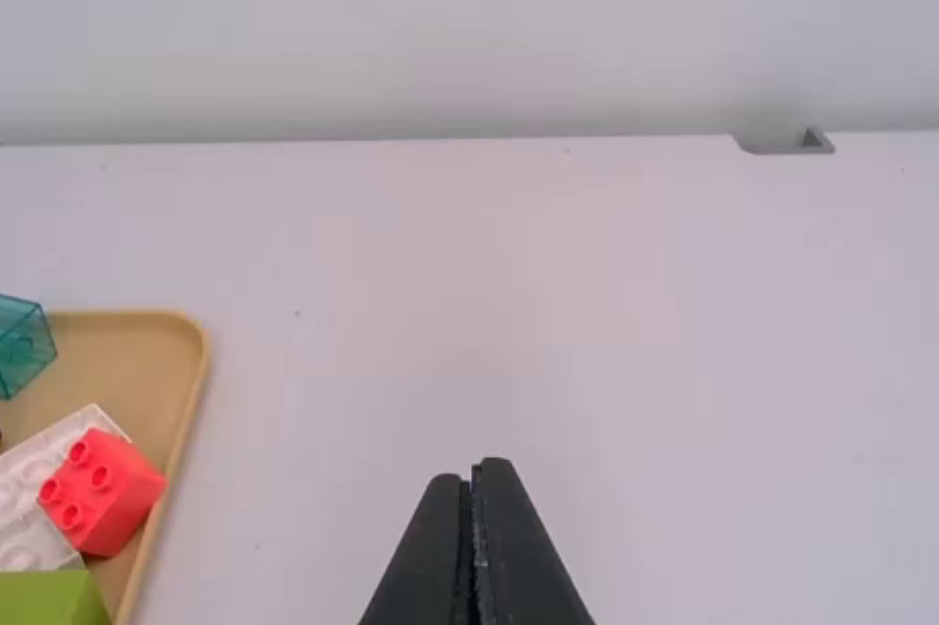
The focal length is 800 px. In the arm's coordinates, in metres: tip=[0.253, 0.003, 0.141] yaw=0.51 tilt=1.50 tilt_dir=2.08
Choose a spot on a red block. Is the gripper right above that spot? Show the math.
Red block: pixel (103, 491)
Going straight down, the gripper lands: below the picture
Error right in the picture ≈ -0.132 m
Error up in the picture ≈ 0.132 m
Picture right, in the arm's axes = (cos(yaw), sin(yaw)) = (cos(0.51), sin(0.51)) = (0.873, 0.488)
Picture up, in the arm's axes = (-sin(yaw), cos(yaw)) = (-0.488, 0.873)
Move = error right * picture right + error up * picture up = -0.132 * (0.873, 0.488) + 0.132 * (-0.488, 0.873) = (-0.180, 0.051) m
New position = tip + move = (0.253, 0.003) + (-0.180, 0.051) = (0.073, 0.054) m
Length of the move = sqrt((-0.180)^2 + 0.051^2) = 0.187 m
Lined up (within 0.02 m)? 0.187 >= 0.02, so no
